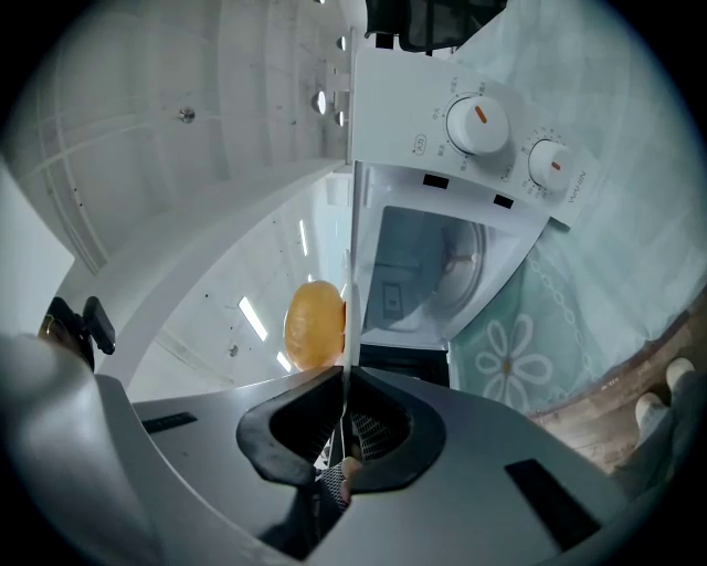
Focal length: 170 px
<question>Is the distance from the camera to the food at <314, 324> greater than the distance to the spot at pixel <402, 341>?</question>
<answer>no</answer>
